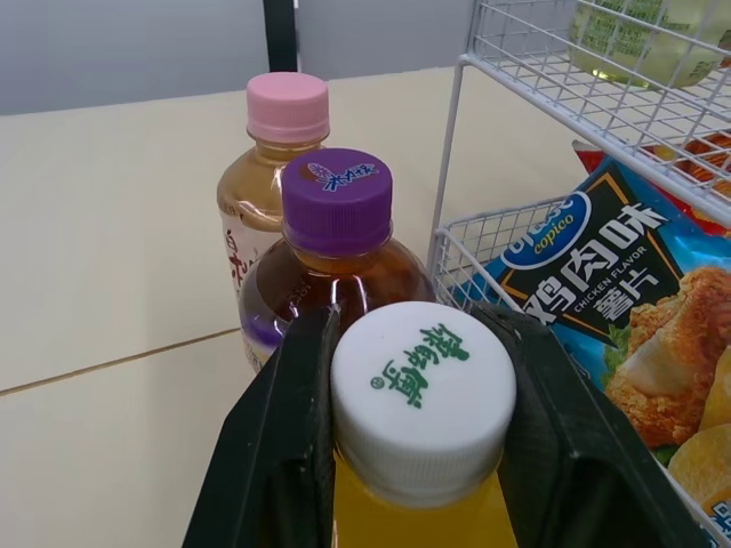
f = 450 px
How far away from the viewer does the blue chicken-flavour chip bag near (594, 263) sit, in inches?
Around 7.9 inches.
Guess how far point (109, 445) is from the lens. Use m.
Around 0.232 metres.
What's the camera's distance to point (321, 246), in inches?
Around 4.3 inches.
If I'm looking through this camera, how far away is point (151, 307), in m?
Around 0.298 metres.
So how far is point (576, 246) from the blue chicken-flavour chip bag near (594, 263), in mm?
Around 13 millimetres.
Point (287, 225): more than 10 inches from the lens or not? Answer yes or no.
No.
